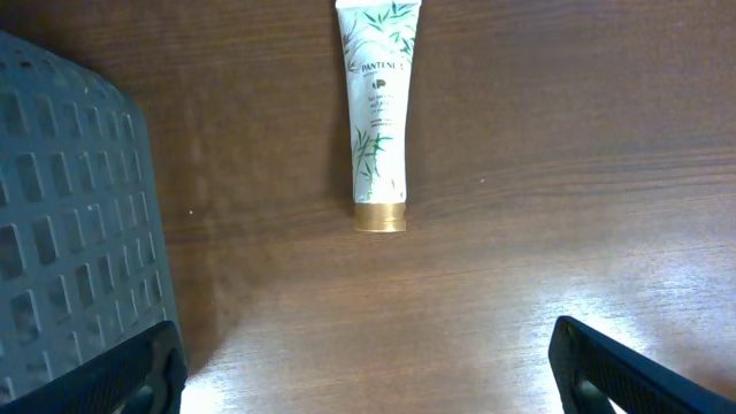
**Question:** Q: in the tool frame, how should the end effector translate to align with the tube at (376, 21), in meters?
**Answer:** Right by 0.006 m; up by 0.076 m.

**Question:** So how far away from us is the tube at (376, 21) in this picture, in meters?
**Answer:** 0.331 m.

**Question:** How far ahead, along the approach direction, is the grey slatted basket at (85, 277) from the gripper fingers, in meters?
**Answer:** 0.127 m.

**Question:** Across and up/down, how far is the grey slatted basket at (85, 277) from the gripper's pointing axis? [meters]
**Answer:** Left by 0.186 m; down by 0.076 m.

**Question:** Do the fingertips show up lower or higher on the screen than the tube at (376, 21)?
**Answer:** Lower.

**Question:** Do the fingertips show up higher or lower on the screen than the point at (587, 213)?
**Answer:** Lower.

